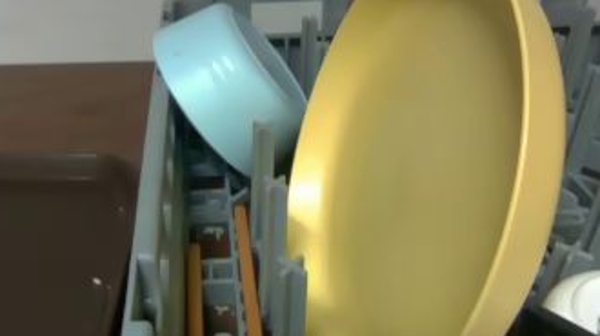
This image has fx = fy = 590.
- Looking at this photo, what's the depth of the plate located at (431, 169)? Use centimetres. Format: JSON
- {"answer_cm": 26.1}
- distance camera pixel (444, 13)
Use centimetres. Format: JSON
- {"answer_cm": 25.4}
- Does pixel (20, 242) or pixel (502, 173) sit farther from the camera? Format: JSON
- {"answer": "pixel (20, 242)"}
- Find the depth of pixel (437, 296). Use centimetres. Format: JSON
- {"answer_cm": 23.7}
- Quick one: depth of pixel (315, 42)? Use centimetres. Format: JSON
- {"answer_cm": 48.4}
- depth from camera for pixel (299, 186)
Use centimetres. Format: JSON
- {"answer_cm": 32.6}
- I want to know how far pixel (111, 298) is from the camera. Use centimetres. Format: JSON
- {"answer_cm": 32.5}
